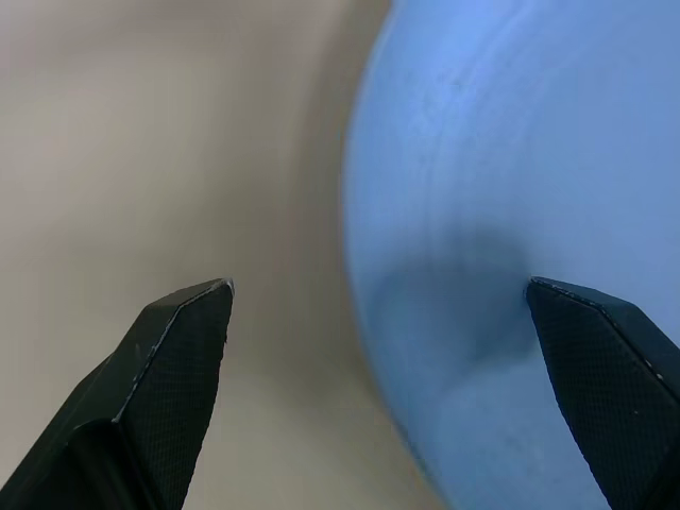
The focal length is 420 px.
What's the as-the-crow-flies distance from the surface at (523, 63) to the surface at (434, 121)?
Approx. 2.7 cm

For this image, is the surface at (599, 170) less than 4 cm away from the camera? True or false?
False

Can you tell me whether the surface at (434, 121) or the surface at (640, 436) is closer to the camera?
The surface at (640, 436)

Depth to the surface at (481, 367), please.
Approx. 9.8 cm

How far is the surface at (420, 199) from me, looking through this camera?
Approx. 10.1 cm

